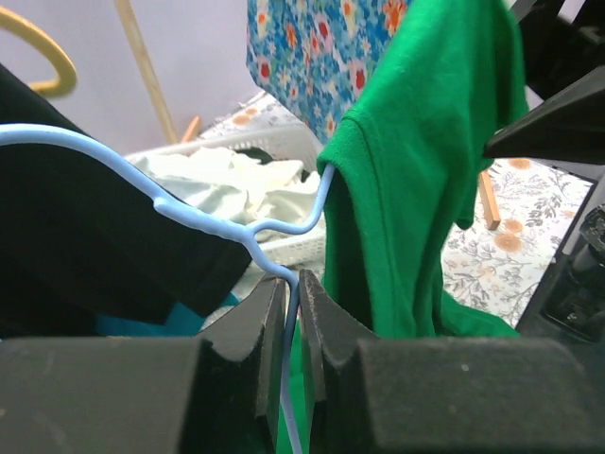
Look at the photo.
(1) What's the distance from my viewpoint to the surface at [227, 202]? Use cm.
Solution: ~47 cm
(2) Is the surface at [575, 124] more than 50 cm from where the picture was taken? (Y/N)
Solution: N
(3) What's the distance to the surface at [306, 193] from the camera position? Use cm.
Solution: ~52 cm
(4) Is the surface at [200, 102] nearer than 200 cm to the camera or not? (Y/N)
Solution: Y
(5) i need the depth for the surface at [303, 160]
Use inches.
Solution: ~26 in
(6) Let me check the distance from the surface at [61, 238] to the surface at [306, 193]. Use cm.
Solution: ~32 cm
